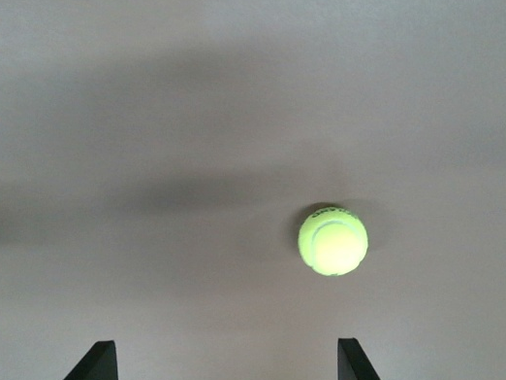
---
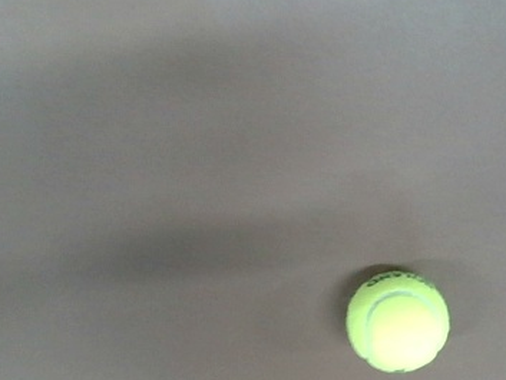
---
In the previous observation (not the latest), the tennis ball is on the right.
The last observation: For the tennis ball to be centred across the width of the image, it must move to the left.
